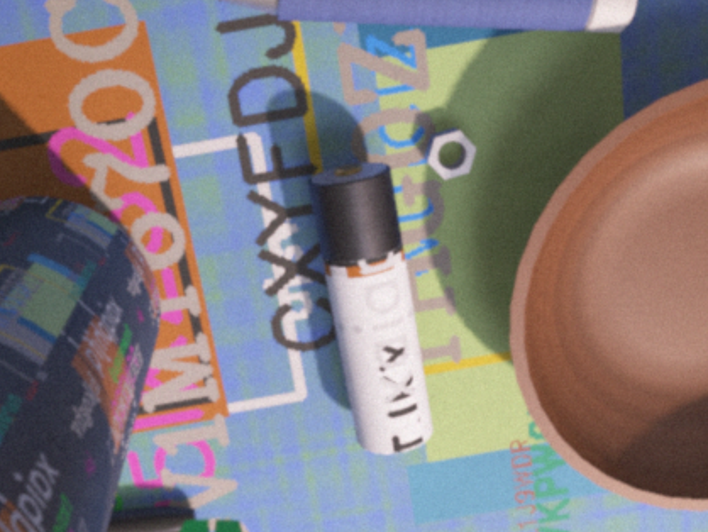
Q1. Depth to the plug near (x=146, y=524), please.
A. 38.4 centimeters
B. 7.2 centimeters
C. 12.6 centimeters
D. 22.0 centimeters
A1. D

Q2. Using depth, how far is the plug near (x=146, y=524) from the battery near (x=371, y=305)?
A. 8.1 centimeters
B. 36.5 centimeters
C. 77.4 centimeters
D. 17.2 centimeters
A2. A

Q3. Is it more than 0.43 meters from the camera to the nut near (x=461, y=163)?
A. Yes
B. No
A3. B

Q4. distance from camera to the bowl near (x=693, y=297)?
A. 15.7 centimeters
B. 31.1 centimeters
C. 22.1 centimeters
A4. C

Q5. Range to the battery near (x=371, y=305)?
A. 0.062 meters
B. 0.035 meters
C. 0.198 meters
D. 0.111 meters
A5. C

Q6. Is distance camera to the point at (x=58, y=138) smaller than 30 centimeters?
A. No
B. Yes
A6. B

